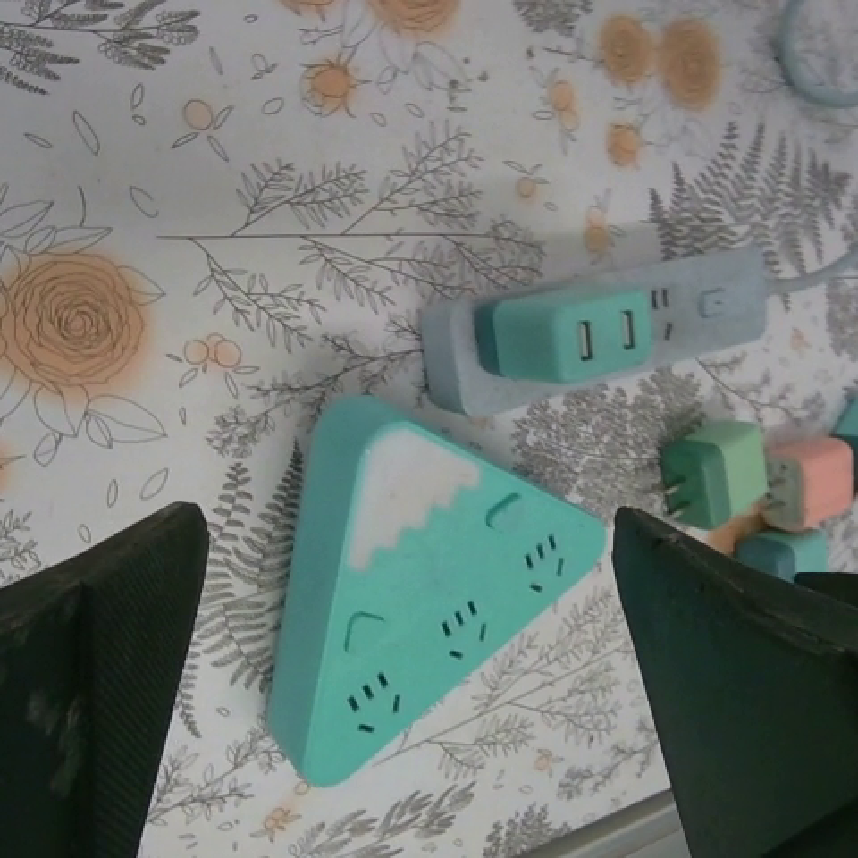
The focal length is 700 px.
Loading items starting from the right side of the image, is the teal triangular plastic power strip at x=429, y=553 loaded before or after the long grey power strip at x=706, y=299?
After
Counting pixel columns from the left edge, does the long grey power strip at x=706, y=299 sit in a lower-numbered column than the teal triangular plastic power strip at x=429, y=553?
No
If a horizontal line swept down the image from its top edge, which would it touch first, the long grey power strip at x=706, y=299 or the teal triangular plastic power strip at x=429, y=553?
The long grey power strip
